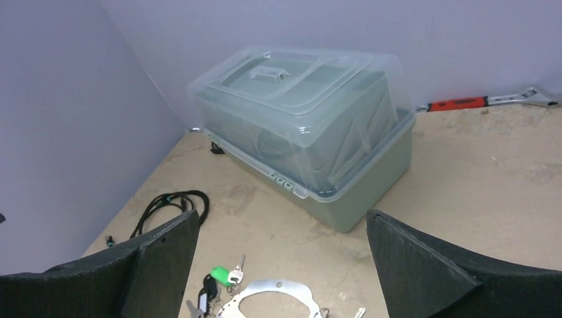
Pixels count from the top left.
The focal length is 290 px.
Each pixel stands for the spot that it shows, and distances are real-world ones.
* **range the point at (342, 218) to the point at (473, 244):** 0.173 m.
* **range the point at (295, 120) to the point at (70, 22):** 0.692 m.
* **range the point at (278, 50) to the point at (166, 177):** 0.468 m.
